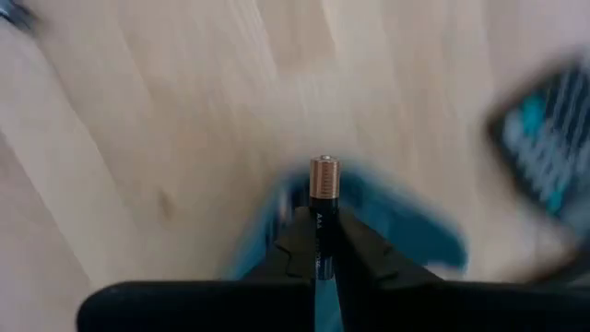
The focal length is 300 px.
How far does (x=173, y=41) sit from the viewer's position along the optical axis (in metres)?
0.20

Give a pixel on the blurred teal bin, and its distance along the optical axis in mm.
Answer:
(415, 231), 281 mm

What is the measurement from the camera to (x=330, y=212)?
3.85 inches

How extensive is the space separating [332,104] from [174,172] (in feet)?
0.44

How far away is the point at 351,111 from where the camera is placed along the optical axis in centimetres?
24.6

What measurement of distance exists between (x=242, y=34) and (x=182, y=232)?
15.6cm

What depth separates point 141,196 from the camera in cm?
21.9

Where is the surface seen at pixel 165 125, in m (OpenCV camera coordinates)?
(-0.095, -0.031, 0.214)

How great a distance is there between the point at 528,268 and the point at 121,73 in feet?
1.44

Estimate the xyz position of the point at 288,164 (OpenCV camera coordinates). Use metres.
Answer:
(-0.007, -0.003, 0.241)

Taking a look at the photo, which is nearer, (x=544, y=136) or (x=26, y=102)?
(x=26, y=102)

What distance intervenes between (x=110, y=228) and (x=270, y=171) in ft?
0.41

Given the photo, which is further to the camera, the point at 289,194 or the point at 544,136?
the point at 544,136

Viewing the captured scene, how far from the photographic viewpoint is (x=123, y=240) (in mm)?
222

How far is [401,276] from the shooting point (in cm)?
6.0

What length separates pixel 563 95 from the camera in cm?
27.3

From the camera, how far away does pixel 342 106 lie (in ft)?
0.80

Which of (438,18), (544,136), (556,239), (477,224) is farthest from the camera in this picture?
(556,239)
